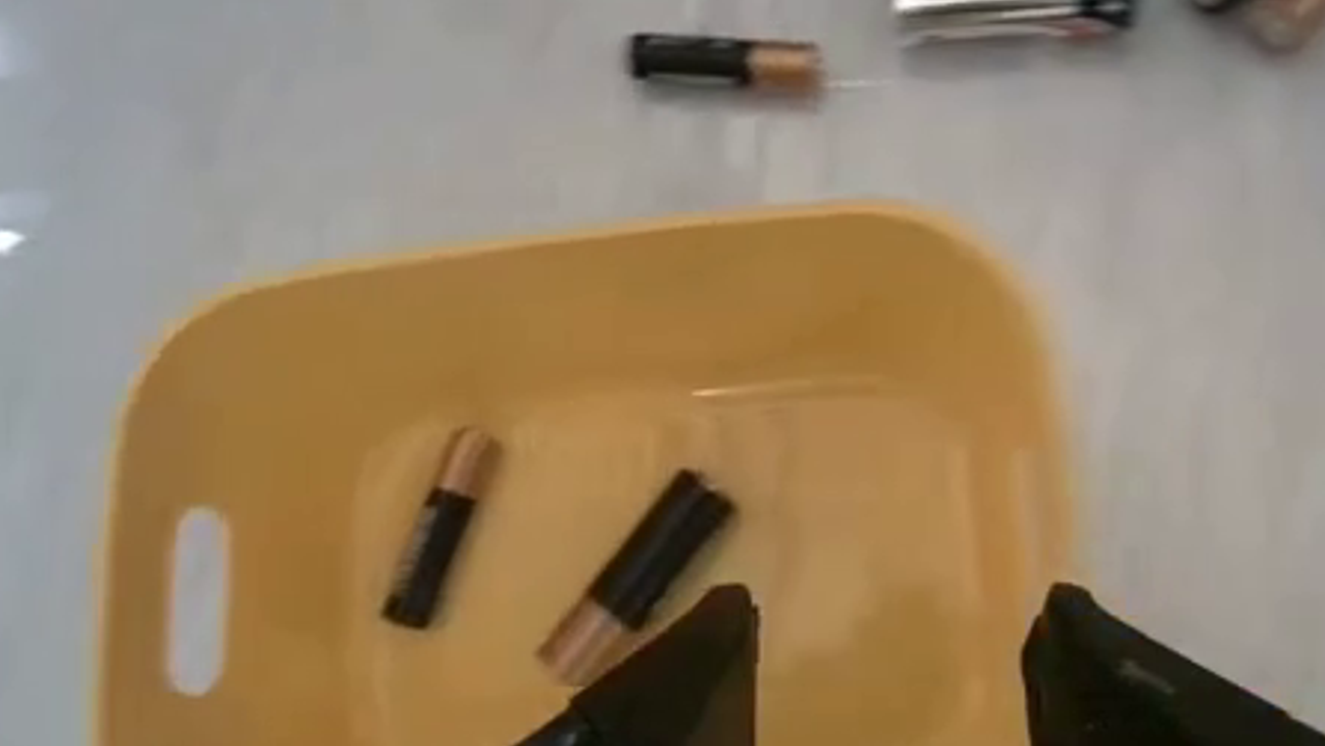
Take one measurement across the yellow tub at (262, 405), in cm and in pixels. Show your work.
Real size ≈ 16.9 cm
Edge pixels: (112, 488), (1068, 574)
Size in the image = √((1068 − 112)² + (574 − 488)²) = 960 px
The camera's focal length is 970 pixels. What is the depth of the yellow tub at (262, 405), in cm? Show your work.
Distance from the camera = focal length × real size ÷ size in the image = 970 × 16.9 ÷ 960 = 17.1 cm
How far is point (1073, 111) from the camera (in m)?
0.203
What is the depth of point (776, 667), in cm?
19.1
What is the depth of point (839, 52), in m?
0.216
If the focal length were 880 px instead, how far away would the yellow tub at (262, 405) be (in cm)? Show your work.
Distance from the camera = focal length × real size ÷ size in the image = 880 × 16.9 ÷ 960 = 15.5 cm
